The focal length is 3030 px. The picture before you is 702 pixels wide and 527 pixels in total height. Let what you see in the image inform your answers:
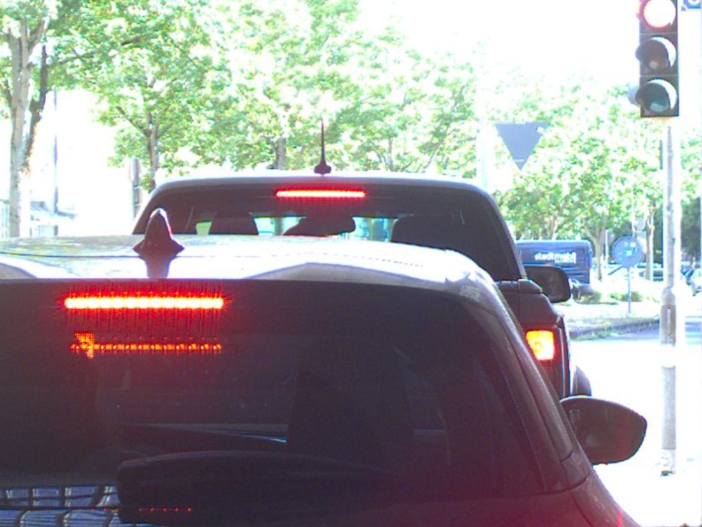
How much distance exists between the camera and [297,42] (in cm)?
6665

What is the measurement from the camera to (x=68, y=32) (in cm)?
5801

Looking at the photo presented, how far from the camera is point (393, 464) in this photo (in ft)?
15.2

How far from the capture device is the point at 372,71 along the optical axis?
3112 inches

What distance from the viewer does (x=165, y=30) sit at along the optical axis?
61108 millimetres

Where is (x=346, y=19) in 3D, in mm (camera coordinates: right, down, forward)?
(-121, -6309, 79355)

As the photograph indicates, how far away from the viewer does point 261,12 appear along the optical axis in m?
61.3

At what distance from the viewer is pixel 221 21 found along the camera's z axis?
59.4 meters

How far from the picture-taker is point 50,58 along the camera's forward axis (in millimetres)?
58900

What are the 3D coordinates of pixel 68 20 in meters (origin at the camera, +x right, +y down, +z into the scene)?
(-5.44, -4.64, 58.67)

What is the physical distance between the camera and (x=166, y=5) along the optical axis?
2379 inches

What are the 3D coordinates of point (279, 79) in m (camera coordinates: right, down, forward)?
(-1.58, -4.01, 66.81)
